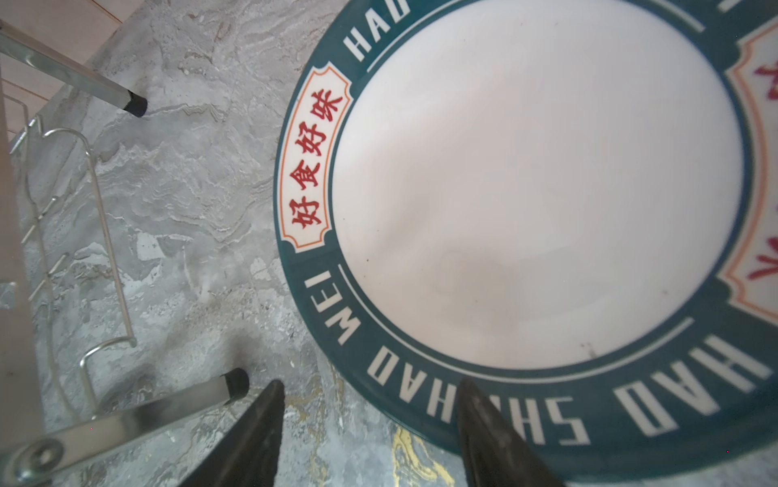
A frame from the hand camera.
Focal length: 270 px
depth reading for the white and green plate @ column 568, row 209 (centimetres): 11
